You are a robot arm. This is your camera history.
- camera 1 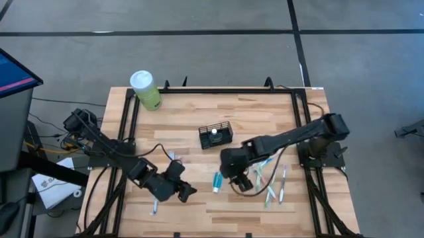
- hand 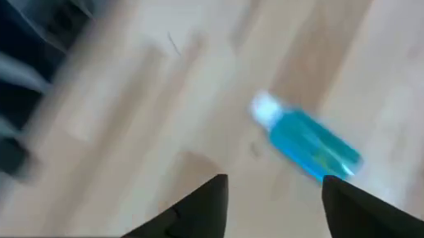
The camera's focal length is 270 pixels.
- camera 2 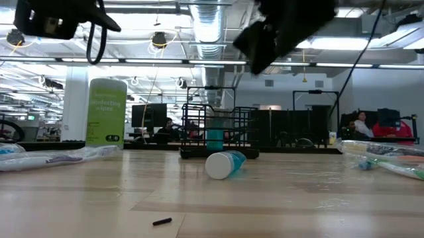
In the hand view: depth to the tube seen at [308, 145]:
20 centimeters.
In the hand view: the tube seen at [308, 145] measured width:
4 centimeters.
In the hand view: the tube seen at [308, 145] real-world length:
10 centimeters.
